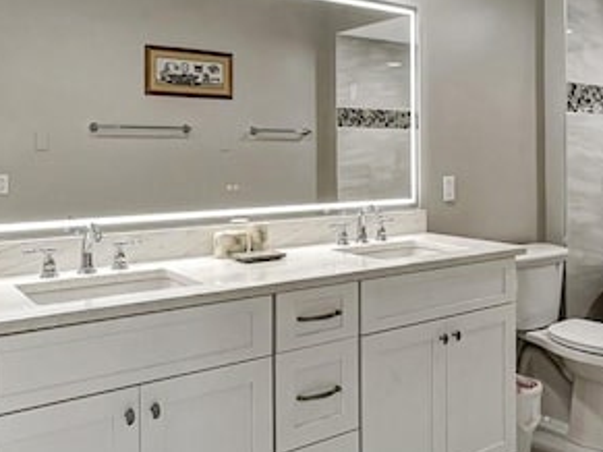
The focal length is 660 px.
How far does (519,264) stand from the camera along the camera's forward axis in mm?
2941

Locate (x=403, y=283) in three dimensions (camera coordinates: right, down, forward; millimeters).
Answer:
(340, 187, 2164)

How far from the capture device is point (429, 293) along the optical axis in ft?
7.34

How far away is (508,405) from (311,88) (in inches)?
57.7

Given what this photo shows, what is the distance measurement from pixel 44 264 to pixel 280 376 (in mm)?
777

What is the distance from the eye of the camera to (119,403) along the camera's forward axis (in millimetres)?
1653

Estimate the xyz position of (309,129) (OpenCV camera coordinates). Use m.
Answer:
(0.04, -0.39, 2.63)

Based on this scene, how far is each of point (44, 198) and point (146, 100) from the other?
456mm

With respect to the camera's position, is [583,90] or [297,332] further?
[583,90]

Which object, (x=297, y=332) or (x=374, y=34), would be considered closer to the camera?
(x=297, y=332)

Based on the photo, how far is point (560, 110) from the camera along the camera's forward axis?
130 inches

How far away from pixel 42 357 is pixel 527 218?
2541 millimetres

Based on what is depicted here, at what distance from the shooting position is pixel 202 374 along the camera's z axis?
1766 mm

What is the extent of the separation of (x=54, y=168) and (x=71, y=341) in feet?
2.39

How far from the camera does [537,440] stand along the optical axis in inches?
116

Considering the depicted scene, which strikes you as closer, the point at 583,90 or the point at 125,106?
the point at 125,106

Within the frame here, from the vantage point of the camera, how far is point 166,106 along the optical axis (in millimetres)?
2289

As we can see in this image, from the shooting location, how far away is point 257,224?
242 centimetres

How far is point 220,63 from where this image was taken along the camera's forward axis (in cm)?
239

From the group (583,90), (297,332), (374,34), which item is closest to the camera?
(297,332)

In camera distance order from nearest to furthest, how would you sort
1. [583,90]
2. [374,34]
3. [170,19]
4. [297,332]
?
[297,332] → [170,19] → [374,34] → [583,90]

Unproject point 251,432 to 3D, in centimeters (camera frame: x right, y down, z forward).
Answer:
(-13, 57, 186)

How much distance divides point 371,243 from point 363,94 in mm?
638
